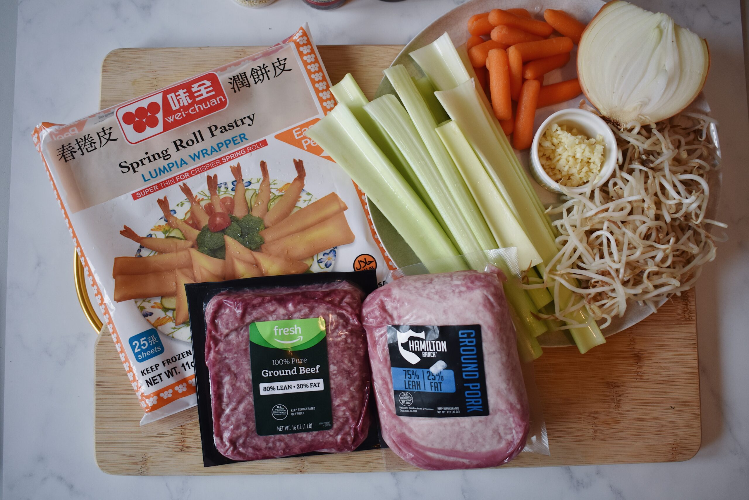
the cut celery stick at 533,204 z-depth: 434 millimeters
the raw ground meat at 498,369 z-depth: 368 millimeters
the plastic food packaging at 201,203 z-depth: 465 millimeters
